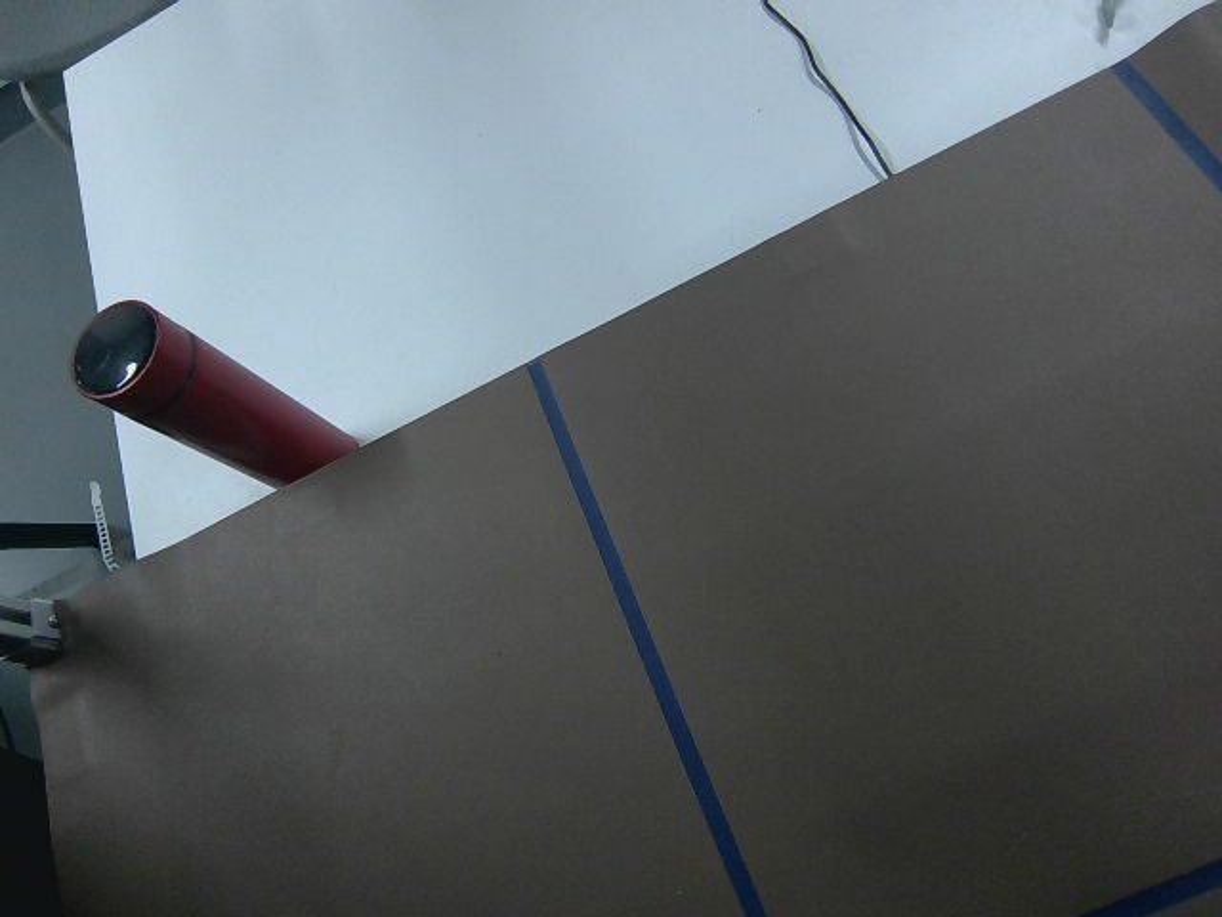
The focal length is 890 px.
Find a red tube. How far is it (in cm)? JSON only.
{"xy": [138, 363], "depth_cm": 50.9}
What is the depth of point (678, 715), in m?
0.479
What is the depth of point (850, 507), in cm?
49.1
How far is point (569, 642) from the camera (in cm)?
50.9
